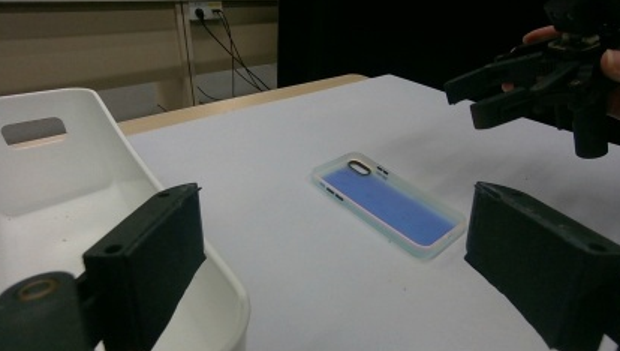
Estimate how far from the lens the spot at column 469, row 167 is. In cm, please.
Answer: about 39.9 cm
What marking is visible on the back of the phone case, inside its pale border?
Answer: A plain blue rectangular panel
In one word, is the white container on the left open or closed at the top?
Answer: Open
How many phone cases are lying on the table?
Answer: There is one phone case on the table.
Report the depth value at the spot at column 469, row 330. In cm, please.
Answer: about 21.4 cm
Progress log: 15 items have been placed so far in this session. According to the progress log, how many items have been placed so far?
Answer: A total of 15 items have been placed so far.
